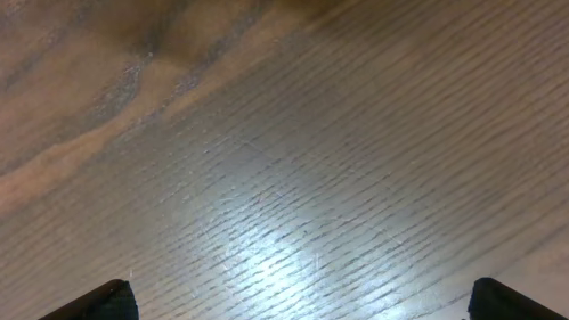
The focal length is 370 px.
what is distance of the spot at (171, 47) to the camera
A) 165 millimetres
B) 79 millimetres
A)
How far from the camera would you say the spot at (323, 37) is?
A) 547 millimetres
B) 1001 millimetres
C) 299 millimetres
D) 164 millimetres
D)
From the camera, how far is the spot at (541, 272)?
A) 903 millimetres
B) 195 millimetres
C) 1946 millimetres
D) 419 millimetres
B)
